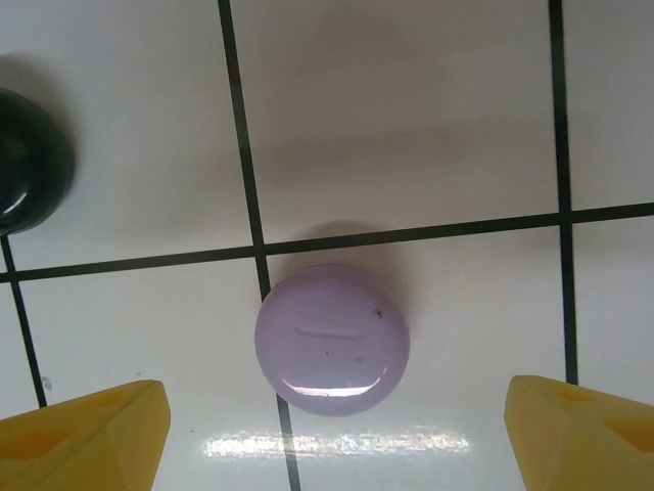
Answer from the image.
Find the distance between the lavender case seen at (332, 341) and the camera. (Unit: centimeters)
12.3cm.

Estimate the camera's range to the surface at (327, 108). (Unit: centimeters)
13.0cm.

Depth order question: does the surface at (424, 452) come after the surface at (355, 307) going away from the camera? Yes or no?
Yes.

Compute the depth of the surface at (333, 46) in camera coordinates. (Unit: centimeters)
12.7cm.

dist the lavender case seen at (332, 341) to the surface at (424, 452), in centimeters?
6.0cm.

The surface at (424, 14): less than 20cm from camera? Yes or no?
Yes.

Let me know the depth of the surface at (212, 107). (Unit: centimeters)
13.5cm.

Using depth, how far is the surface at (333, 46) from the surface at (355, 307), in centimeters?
8.2cm.

